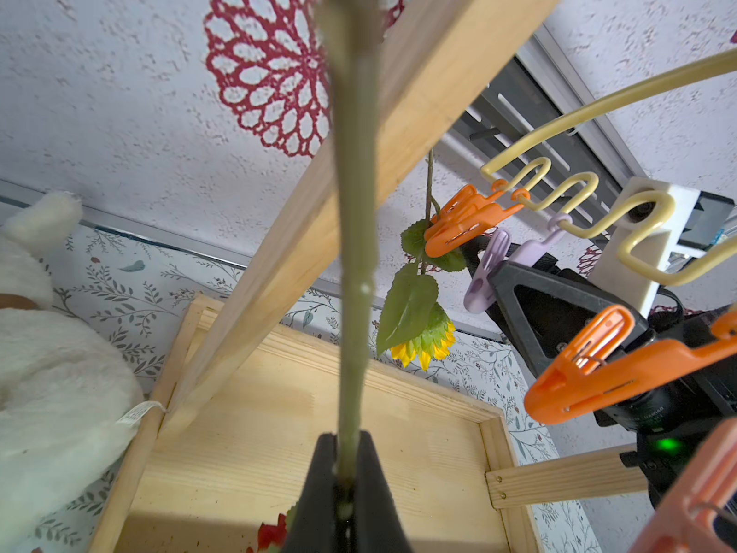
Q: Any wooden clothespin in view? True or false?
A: false
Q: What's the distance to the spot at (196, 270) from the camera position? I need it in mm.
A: Estimated at 414 millimetres.
